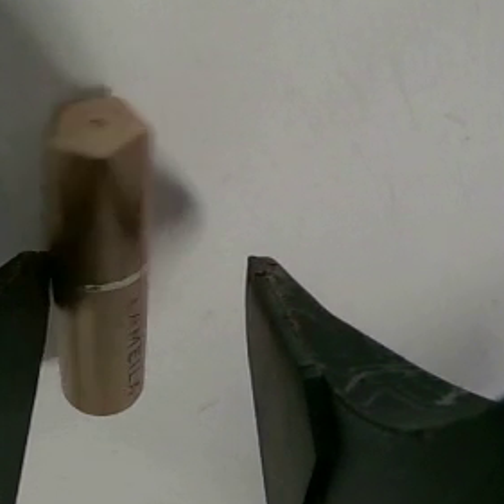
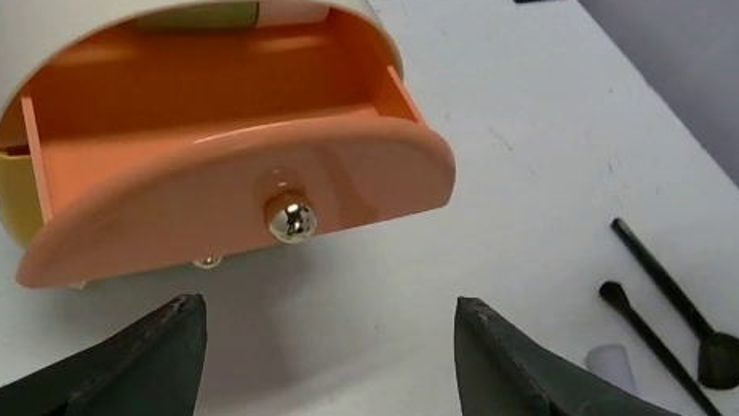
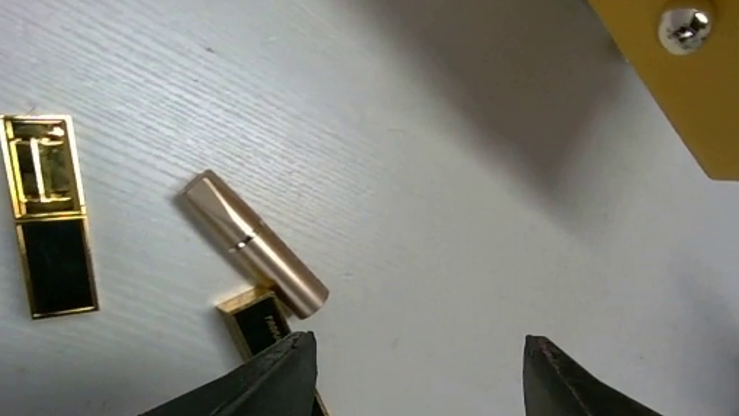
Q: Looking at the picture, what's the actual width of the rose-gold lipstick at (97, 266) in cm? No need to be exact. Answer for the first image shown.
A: 2 cm
